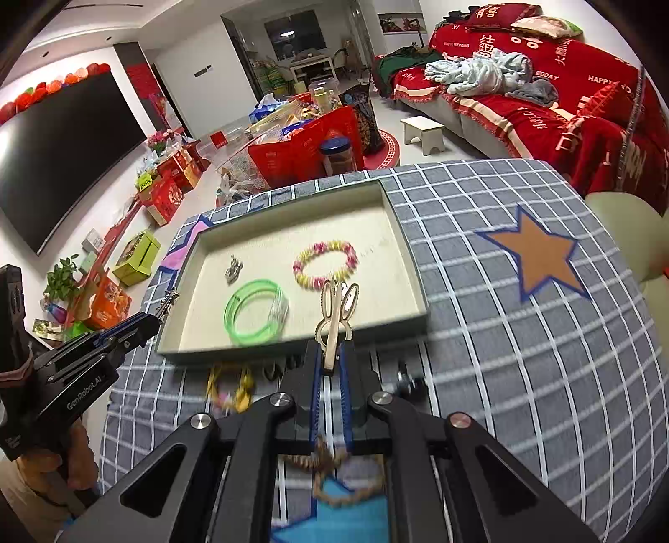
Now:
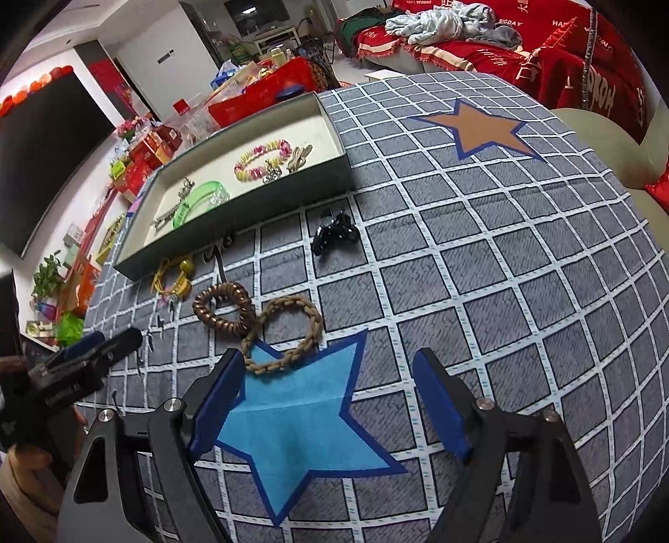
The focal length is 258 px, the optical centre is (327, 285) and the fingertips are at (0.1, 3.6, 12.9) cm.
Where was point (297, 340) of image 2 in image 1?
[366, 479]
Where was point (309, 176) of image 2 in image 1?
[389, 326]
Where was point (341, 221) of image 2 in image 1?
[417, 385]
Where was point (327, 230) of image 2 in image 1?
[403, 392]
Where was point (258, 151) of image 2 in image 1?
[318, 248]
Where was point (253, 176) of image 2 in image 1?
[316, 285]
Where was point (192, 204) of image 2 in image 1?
[244, 298]
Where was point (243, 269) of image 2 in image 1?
[314, 406]
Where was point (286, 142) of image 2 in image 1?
[351, 247]
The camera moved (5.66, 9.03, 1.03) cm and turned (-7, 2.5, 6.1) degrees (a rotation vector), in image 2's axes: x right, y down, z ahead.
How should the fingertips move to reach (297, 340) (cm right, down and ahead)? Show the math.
Same point in image 1: (366, 479)
Lens distortion: too large to triangulate
Estimated depth ≈ 16.0 cm
Right of the camera = (x - centre x) × depth / focal length = (297 - 327) × 16.0 / 258 = -1.9 cm
Down from the camera = (y - centre y) × depth / focal length = (340 - 285) × 16.0 / 258 = 3.4 cm
From the fingertips = (right, down, depth) - fingertips = (-1.9, 3.4, 16.0) - (0.1, 3.6, 12.9) = (-2.0, -0.2, 3.1) cm
Would the fingertips close on that exact spot? no
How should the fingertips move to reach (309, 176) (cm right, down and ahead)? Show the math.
Same point in image 1: (389, 326)
Lens distortion: too large to triangulate
Estimated depth ≈ 19.1 cm
Right of the camera ≈ -1.4 cm
Down from the camera ≈ -8.7 cm
From the fingertips = (right, down, depth) - fingertips = (-1.4, -8.7, 19.1) - (0.1, 3.6, 12.9) = (-1.5, -12.3, 6.2) cm
Would the fingertips close on that exact spot? no
